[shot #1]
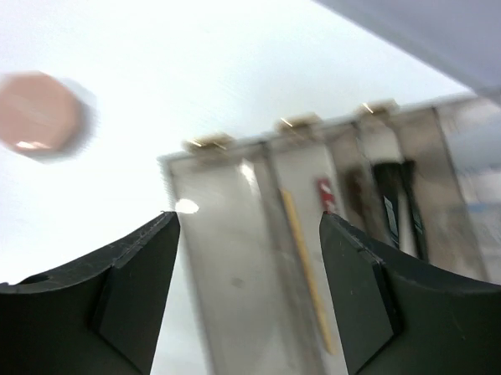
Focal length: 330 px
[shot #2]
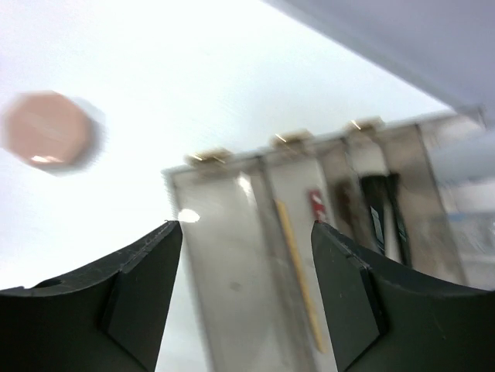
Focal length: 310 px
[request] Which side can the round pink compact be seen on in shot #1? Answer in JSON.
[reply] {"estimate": "left"}
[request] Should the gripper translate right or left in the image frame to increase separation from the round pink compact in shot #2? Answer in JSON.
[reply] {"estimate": "right"}
